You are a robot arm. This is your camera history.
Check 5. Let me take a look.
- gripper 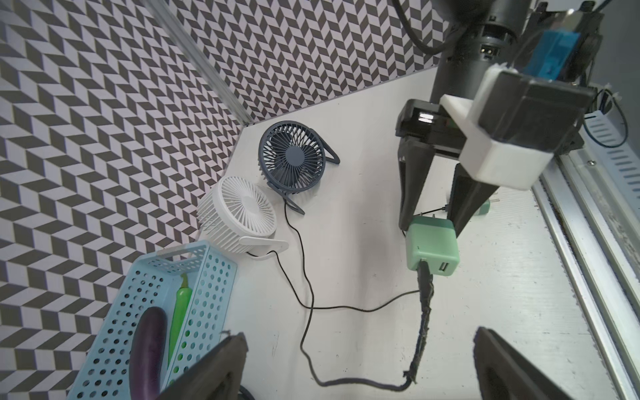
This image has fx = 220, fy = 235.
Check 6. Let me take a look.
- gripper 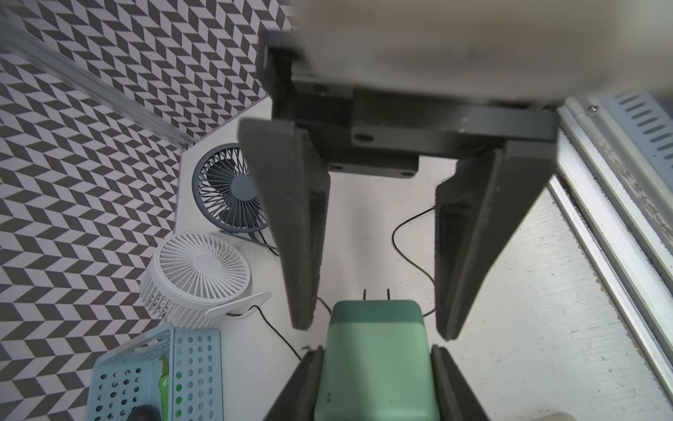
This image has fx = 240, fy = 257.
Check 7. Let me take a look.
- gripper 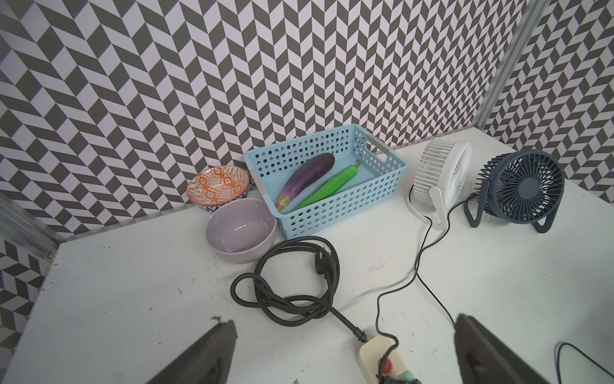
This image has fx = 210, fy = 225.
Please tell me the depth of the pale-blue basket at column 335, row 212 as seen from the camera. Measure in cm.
It's 41.8 cm away.
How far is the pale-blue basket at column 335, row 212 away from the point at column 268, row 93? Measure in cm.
28.1 cm
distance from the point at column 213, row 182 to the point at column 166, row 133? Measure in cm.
My estimate is 12.4 cm.
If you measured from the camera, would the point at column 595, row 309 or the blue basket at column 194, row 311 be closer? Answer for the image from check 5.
I'd say the point at column 595, row 309.
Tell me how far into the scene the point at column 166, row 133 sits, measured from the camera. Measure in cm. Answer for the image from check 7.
I'd say 42.9 cm.
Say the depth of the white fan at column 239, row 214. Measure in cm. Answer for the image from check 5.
The white fan at column 239, row 214 sits about 37.3 cm away.
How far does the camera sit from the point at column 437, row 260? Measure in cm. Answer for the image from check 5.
I'd say 16.7 cm.
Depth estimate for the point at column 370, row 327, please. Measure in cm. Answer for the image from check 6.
About 8.9 cm from the camera.
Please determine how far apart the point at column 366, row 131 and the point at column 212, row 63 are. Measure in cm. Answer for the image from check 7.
Roughly 35.9 cm.
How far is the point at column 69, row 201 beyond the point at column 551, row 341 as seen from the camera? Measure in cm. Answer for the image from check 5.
14.9 cm behind.
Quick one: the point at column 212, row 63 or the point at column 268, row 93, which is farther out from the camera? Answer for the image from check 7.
It would be the point at column 268, row 93.
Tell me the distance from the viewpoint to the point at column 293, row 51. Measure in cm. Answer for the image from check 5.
It's roughly 59.3 cm from the lens.
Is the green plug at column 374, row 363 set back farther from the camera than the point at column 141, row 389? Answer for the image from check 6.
Nope
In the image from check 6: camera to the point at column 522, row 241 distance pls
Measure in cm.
It's about 27.0 cm away.
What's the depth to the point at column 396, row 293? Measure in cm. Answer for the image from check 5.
I'd say 32.4 cm.
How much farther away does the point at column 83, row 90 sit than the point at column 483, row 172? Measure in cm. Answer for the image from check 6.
Roughly 43.5 cm.
